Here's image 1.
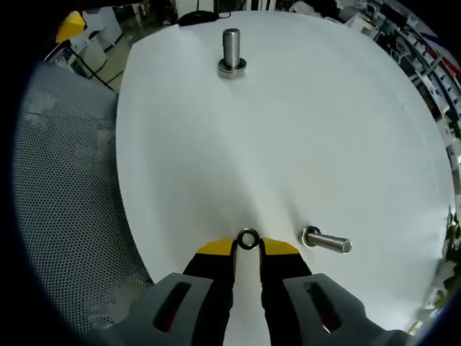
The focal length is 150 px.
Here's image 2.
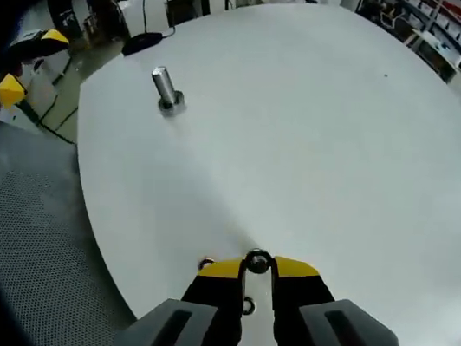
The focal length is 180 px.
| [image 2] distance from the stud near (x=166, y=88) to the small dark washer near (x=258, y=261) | 204 millimetres |
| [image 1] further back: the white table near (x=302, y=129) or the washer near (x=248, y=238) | the white table |
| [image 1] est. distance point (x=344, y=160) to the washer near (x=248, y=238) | 134 millimetres |
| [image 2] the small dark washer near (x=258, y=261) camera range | 119 millimetres |
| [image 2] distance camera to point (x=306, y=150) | 192 millimetres |
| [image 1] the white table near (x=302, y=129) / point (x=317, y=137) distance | 20 millimetres |
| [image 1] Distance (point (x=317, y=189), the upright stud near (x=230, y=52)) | 178 millimetres |
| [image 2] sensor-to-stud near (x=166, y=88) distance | 193 millimetres |
